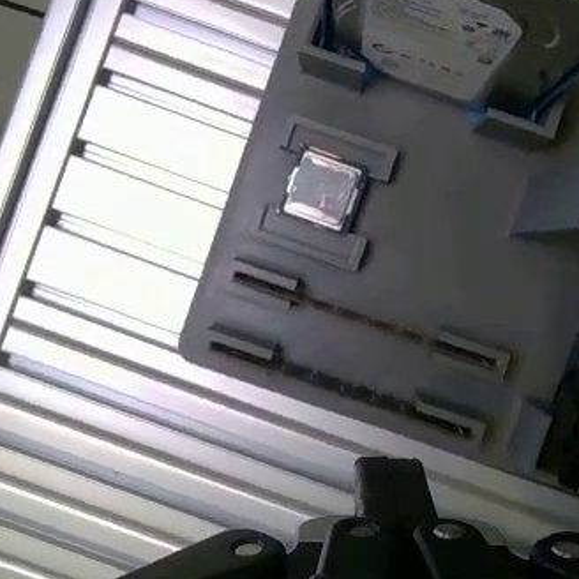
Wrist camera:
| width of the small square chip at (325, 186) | 1.4 in. |
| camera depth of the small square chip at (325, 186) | 13.6 in. |
